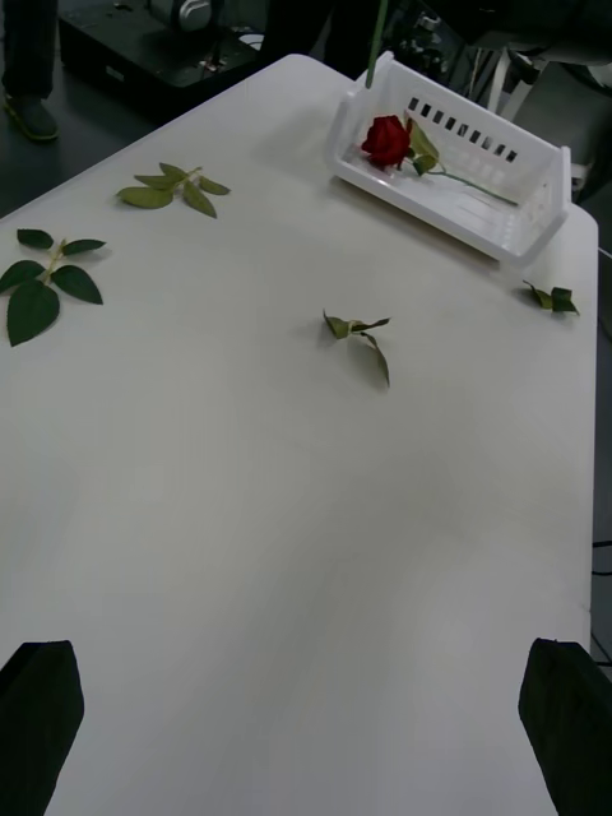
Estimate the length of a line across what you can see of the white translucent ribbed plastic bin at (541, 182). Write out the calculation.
True span ~ 36.6 cm
Edges: (341, 102), (563, 221)
Span in the image = sqrt((563 - 341)**2 + (221 - 102)**2) = 252 px
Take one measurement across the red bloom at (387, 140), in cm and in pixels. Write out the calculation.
True span ~ 6.8 cm
Edges: (369, 132), (407, 150)
Span in the image = sqrt((407 - 369)**2 + (150 - 132)**2) = 42 px
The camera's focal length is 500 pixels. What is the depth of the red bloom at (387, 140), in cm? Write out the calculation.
Distance = focal length * true span / span in the image = 500 * 6.8 / 42 = 81.0 cm
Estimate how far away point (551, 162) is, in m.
0.865
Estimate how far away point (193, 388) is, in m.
0.485
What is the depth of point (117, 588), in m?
0.367
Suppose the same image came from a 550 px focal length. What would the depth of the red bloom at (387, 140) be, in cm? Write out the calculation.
Distance = focal length * true span / span in the image = 550 * 6.8 / 42 = 89.0 cm
